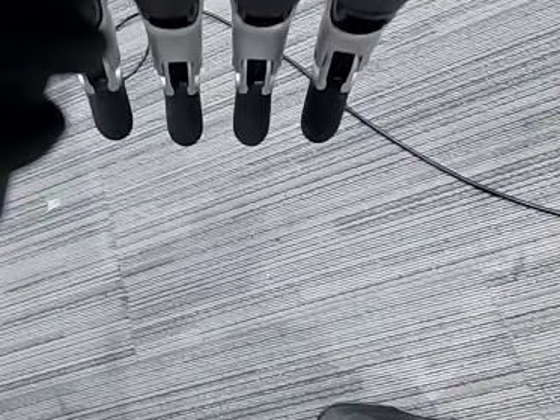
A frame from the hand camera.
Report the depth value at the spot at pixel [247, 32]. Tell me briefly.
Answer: Its depth is about 159 millimetres.
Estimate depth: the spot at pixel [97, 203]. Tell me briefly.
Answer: It's 717 millimetres away.
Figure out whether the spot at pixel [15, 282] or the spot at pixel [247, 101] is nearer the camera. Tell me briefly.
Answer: Pretty sure it's the spot at pixel [247, 101].
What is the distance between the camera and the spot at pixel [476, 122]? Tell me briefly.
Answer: That's 668 millimetres.
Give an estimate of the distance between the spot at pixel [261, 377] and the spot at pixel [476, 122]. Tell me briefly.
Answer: They're about 436 millimetres apart.
